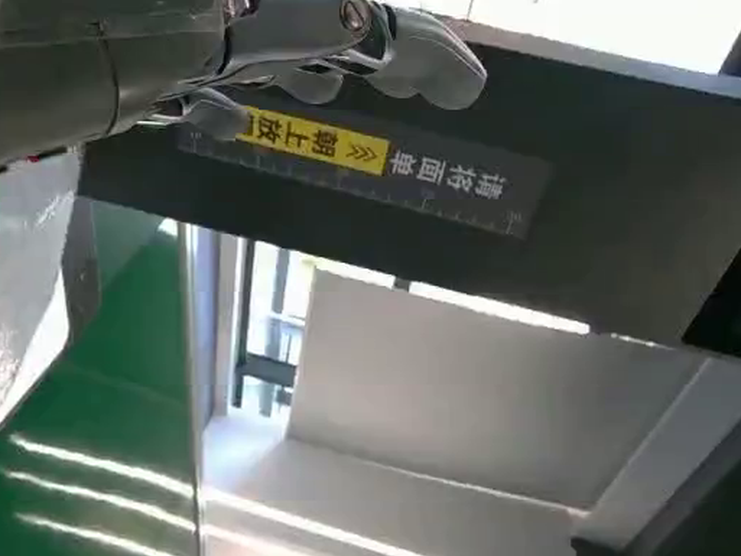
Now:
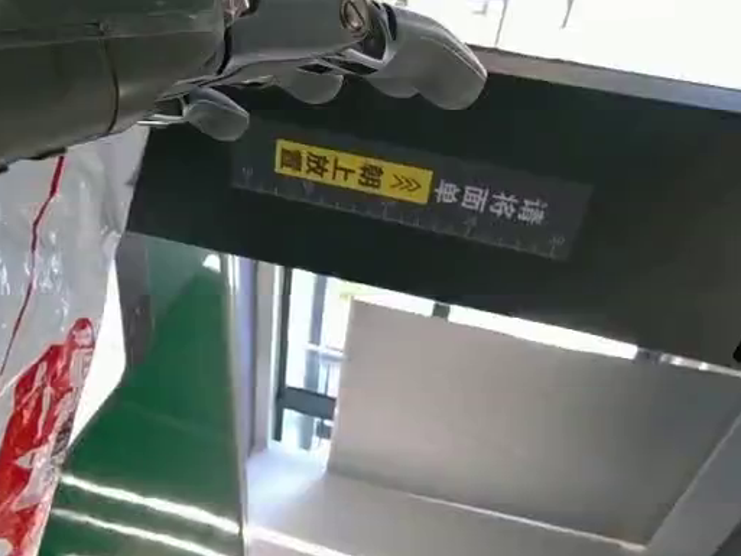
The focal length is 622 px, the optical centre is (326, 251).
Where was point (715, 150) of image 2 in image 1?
[677, 130]
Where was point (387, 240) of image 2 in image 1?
[341, 211]
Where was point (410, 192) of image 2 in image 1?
[365, 162]
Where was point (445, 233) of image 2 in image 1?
[402, 206]
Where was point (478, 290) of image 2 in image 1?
[436, 267]
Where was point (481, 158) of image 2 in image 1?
[440, 128]
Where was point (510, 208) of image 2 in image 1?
[468, 182]
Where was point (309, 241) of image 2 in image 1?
[266, 212]
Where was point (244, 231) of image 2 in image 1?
[198, 199]
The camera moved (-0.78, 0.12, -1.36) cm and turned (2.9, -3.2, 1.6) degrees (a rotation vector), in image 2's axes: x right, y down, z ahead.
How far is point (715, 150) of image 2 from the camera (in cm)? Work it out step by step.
Match in image 1: (677, 130)
Lens distortion: small
Without the rotation = (677, 130) rotated by (-2.9, 3.2, -1.6) degrees = (718, 148)
Parallax in x = 718 − 715 = 3 px, too small to triangulate
Depth by eye ≈ 28.0 cm
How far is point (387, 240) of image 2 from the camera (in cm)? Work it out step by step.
Match in image 1: (341, 211)
Lens distortion: small
Without the rotation = (341, 211) rotated by (-2.9, 3.2, -1.6) degrees = (375, 242)
Parallax in x = 375 − 387 = -12 px
Pixels from centre = 375 − 326 = 49 px
Depth = (focal length × move right − pixels from centre × move ahead) / parallax = (622 × (-0.78) − 49 × (-1.36)) / (-12) = (-485.16 − (-66.64)) / (-12) = -418.52 / (-12) = 34.9 cm
